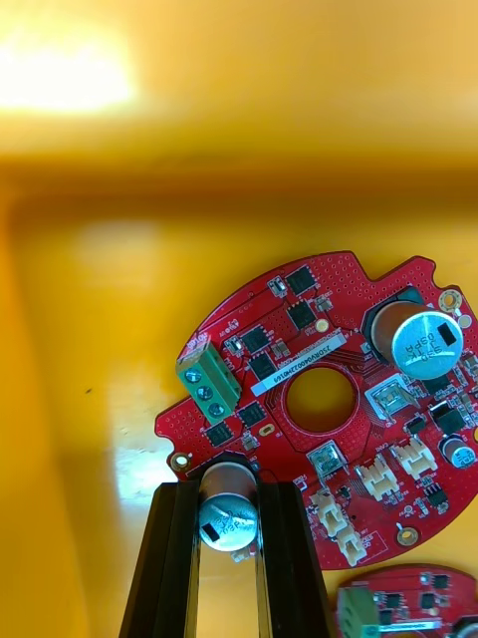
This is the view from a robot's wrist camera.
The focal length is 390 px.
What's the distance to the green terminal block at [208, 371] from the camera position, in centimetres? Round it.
10 centimetres
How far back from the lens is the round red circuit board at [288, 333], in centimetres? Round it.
11 centimetres
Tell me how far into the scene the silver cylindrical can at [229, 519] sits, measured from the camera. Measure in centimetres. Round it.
10 centimetres
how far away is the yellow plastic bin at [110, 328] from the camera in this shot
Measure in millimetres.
109 millimetres
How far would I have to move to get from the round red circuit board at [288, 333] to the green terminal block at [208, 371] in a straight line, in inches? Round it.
1 inch
